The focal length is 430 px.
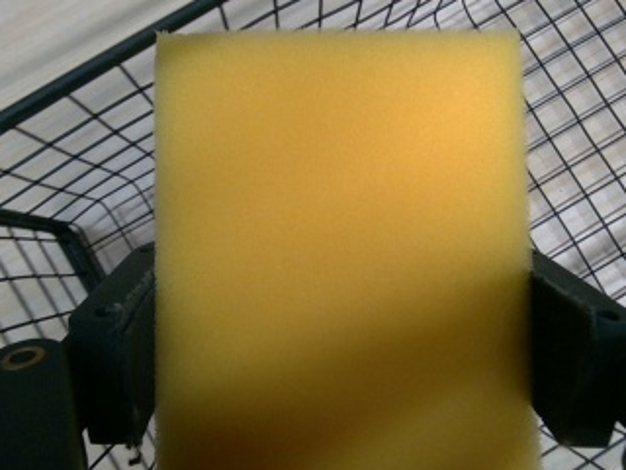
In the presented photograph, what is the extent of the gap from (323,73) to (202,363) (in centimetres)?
5.0

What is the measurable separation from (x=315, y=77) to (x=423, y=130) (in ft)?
0.06

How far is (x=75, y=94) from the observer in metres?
0.16

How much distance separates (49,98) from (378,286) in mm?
77

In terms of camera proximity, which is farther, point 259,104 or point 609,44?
point 609,44

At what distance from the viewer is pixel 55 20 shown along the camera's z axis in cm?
16.2

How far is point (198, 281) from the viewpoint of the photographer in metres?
0.07

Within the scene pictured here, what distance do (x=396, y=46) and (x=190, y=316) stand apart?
5.5 cm

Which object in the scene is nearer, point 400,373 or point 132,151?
point 400,373

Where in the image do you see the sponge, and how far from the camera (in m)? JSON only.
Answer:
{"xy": [339, 243], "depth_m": 0.068}

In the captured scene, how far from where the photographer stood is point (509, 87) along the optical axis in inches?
2.81

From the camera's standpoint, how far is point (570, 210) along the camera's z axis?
16.5cm

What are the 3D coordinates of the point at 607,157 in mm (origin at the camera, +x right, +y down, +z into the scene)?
(112, -30, 166)

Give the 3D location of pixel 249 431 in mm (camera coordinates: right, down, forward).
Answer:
(-10, 31, 67)

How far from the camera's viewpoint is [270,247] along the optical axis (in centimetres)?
6.7

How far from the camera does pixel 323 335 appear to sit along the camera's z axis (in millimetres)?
68

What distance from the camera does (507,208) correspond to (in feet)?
0.24
